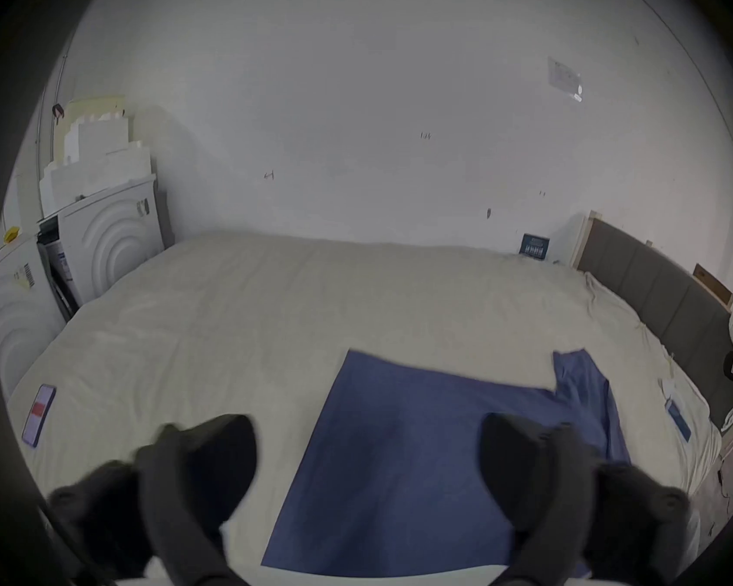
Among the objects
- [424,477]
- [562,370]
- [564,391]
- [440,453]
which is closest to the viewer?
[424,477]

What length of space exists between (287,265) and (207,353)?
1.360 feet

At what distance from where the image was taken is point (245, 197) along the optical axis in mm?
993

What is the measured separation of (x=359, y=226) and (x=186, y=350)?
834 mm

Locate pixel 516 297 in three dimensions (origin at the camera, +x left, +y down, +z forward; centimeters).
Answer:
(-46.9, 1.1, 68.0)

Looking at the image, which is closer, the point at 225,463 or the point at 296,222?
the point at 225,463

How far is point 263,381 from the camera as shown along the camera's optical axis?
1.223 ft

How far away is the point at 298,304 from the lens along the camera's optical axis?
575 millimetres

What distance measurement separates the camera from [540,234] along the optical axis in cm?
102.5

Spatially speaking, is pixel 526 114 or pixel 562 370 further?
pixel 526 114

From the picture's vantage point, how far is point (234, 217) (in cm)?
103.7

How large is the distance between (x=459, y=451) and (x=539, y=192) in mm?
1173

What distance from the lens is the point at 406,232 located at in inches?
41.64

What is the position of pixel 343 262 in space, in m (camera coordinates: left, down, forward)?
(0.075, -0.100, 0.806)

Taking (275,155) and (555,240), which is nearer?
(275,155)

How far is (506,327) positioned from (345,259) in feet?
1.786

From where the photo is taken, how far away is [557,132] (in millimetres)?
755

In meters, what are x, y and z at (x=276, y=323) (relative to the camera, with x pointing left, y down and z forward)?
(0.193, 0.064, 0.506)

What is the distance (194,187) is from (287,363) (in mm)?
1102

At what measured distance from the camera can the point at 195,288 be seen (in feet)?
1.940

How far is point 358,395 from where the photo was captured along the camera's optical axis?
0.368 meters

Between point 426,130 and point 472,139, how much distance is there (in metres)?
0.200

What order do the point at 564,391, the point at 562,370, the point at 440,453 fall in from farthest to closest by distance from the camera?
the point at 562,370 → the point at 564,391 → the point at 440,453
